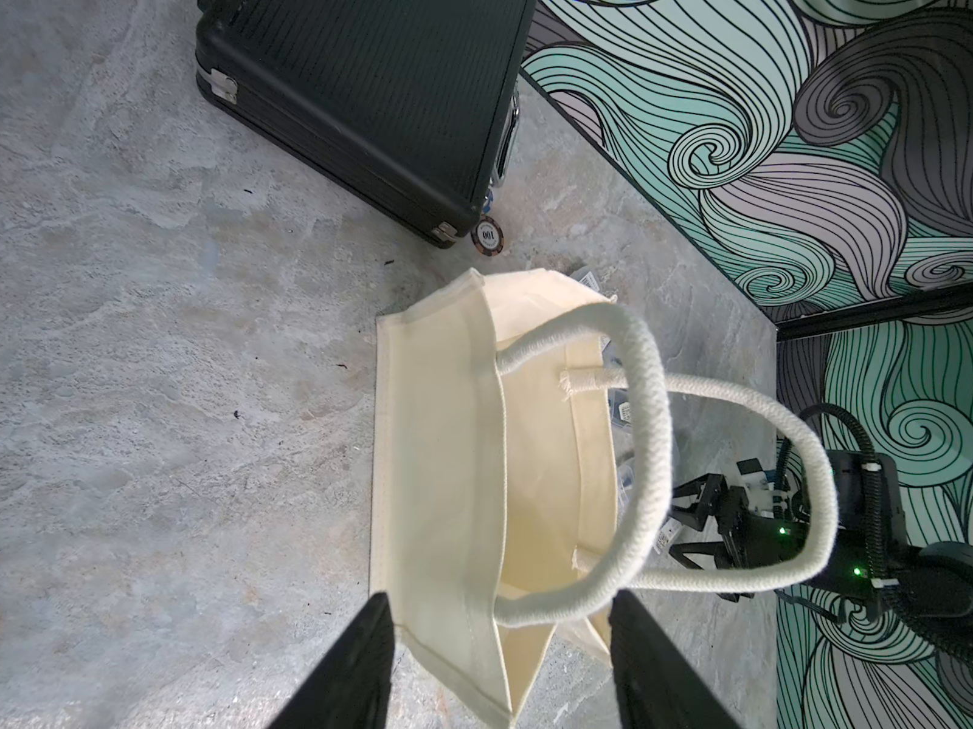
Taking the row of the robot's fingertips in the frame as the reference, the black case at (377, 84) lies above it.
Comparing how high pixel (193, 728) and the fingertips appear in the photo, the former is lower.
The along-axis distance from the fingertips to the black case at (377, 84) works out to 311 millimetres.
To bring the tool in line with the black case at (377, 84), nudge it left.
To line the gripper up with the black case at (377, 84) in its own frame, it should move 95 millimetres to the left and 131 millimetres up.
